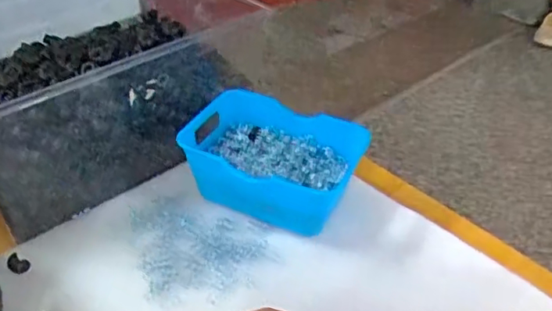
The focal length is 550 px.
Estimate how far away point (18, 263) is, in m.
0.44
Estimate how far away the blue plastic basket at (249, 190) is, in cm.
50.9
